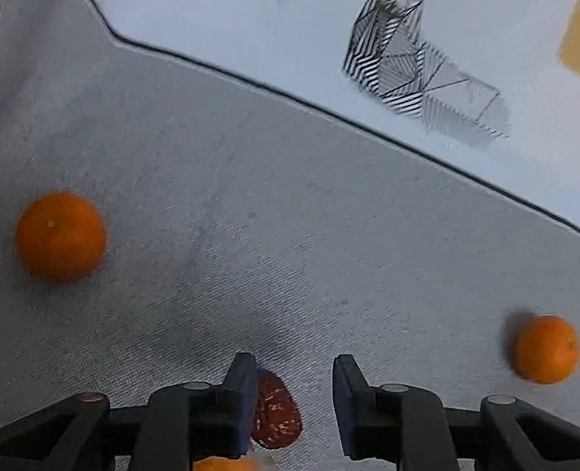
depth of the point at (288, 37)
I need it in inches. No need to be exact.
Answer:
11 inches.
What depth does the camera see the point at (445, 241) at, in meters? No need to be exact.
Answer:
0.26 meters.
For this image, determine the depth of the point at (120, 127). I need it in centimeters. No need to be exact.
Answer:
23 centimeters.
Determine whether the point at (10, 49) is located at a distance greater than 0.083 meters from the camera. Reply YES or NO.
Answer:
YES.
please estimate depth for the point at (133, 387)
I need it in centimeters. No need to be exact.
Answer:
19 centimeters.
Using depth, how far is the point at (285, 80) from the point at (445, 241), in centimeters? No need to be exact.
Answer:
13 centimeters.
